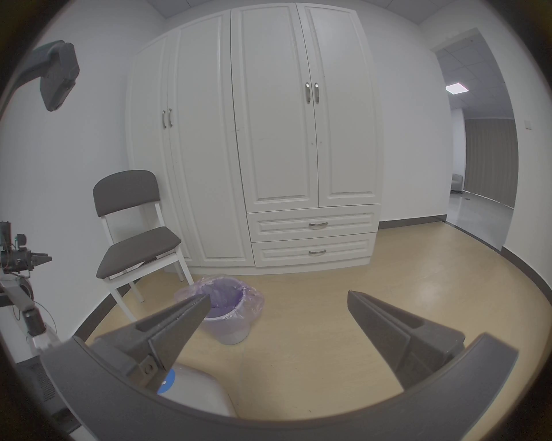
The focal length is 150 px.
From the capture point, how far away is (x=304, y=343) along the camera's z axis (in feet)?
1.684

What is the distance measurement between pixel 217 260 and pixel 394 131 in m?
1.908

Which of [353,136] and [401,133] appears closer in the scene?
[353,136]

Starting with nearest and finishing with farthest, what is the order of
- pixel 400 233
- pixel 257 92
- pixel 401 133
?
pixel 257 92
pixel 401 133
pixel 400 233

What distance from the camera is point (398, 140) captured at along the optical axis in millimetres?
1093

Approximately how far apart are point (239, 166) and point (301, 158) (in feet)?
1.031

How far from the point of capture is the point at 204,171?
0.738 meters

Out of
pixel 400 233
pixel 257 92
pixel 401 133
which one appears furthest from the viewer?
pixel 400 233

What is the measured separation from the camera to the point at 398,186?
126.0 centimetres

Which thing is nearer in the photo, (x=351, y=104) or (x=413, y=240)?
(x=351, y=104)

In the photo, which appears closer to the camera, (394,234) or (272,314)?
(272,314)

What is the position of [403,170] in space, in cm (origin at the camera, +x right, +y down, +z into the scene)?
(131.7, -52.0, 119.4)

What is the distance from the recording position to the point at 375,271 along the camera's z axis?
87.0 cm

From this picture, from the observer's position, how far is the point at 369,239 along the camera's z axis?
86.7 centimetres

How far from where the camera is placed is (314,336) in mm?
542

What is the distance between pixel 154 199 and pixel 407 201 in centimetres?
226.0

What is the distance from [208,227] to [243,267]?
352 millimetres

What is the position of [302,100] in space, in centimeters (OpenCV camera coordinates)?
(13.4, -59.2, 60.5)

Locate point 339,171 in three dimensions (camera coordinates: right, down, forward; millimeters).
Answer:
(340, -257, 729)

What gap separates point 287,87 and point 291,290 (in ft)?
3.605

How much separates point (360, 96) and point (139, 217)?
173.9 centimetres

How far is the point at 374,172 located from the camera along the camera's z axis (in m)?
0.719

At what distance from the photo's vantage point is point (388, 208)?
1349 mm
